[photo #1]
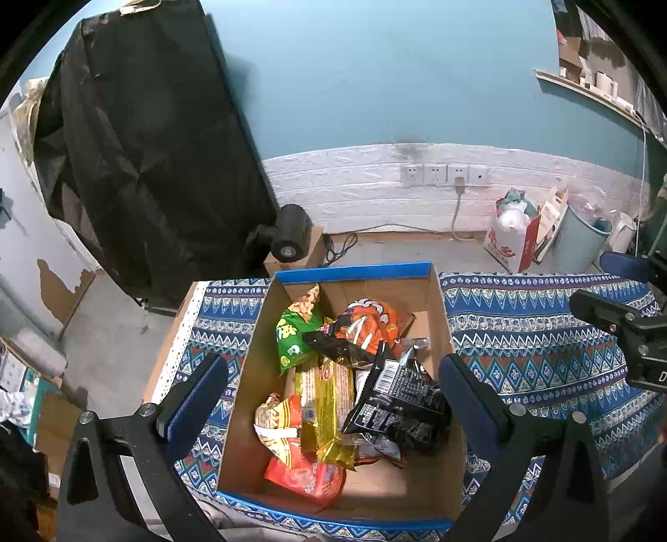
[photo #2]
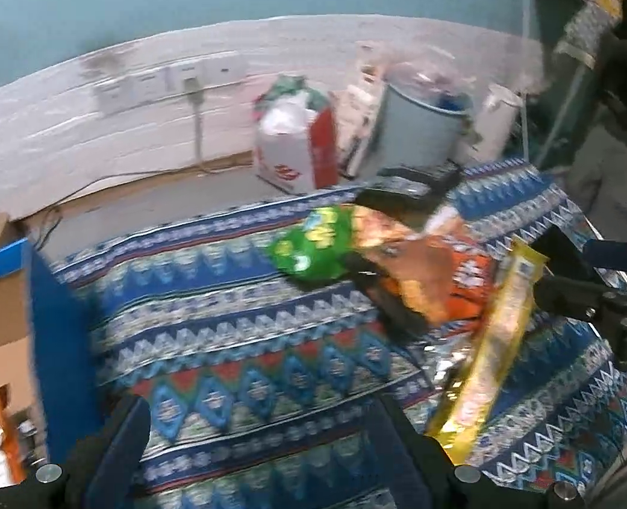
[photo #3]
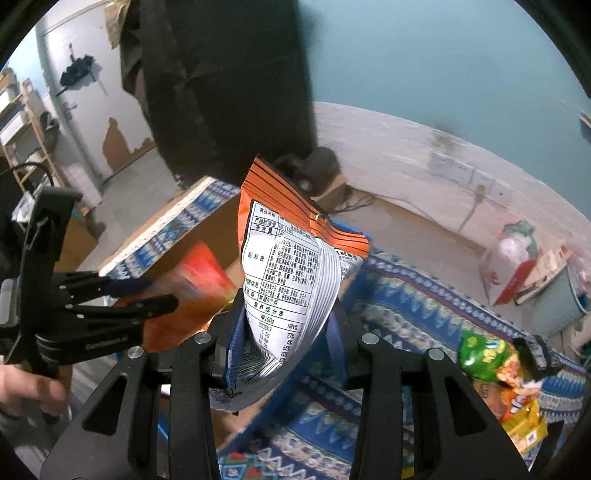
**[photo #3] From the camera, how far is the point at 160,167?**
~163.4 cm

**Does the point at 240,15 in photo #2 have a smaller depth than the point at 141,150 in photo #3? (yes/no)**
yes

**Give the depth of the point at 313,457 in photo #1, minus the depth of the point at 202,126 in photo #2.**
-62.6 cm

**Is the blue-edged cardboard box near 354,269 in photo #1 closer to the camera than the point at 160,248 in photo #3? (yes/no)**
yes

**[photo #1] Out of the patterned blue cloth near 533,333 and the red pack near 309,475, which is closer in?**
the red pack

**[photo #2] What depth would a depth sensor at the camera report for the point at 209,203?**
~90.8 cm

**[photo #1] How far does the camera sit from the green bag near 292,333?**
~30.5 cm

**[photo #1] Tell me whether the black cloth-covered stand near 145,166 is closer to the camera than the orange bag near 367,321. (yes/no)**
no

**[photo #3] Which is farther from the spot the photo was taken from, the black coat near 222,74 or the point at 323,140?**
the point at 323,140

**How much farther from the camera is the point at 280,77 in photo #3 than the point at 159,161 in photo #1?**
20.2 cm

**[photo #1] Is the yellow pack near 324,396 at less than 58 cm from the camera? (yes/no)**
yes

